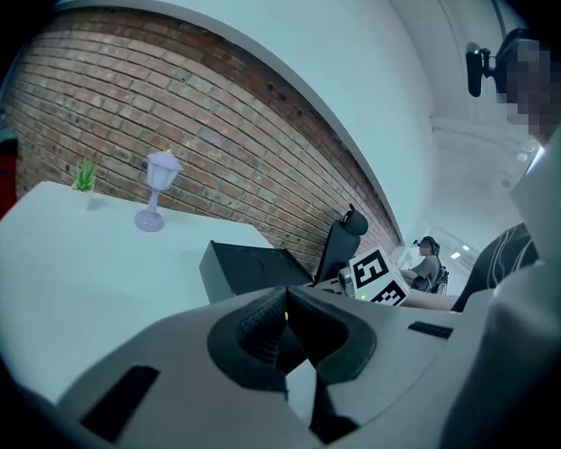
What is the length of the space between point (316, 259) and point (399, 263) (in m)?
2.46

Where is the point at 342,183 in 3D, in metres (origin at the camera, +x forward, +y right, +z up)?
(0.888, 0.437, 0.290)

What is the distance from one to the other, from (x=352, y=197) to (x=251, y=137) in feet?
2.82

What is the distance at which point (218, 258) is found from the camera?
223mm

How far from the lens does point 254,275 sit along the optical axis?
24.9cm

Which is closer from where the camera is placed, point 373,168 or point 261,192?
point 261,192

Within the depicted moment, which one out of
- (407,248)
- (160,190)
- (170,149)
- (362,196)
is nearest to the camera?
(160,190)

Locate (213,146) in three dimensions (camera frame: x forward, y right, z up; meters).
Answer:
(0.501, -0.290, 0.334)

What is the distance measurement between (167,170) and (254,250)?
260mm

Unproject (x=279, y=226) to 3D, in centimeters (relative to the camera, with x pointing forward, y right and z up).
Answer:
(83.7, -0.9, -1.4)

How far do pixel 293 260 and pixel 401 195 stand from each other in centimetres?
147.7

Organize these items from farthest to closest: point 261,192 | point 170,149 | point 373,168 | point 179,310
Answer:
point 373,168 → point 261,192 → point 170,149 → point 179,310

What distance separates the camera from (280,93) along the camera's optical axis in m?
0.48

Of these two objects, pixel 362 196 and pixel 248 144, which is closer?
pixel 248 144

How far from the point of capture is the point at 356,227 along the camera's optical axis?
33.45 inches

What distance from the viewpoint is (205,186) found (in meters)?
0.57

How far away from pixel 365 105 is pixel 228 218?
3.213 feet

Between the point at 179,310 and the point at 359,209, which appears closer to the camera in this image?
the point at 179,310

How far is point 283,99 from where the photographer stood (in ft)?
1.65

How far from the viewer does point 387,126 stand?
660mm

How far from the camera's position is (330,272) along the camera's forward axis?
81.2 centimetres

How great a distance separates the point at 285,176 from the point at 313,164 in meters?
0.19

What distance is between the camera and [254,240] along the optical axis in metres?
0.54
